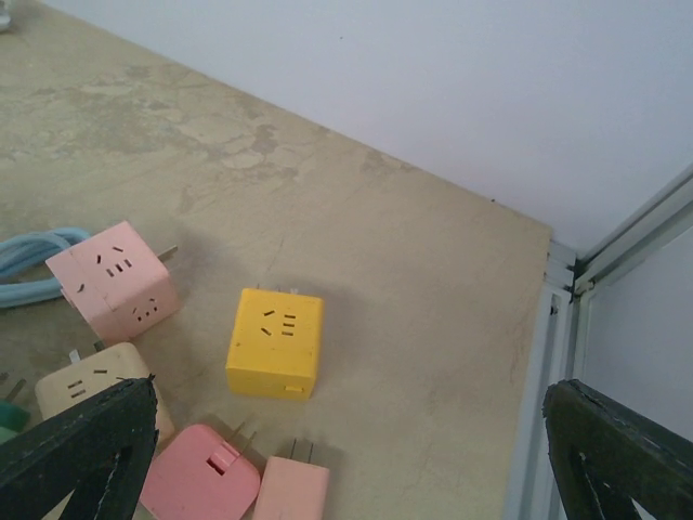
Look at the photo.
Q: Camera view: the yellow socket cube left or right of the gripper?
A: Left.
Q: Under 10cm from my fingertips to the beige cube socket? Write 1 for yes and 0 for no.
A: 0
Q: Along the gripper's forward direction, how far do the fingertips have left to the yellow socket cube in centimetres?
A: 14.5cm.
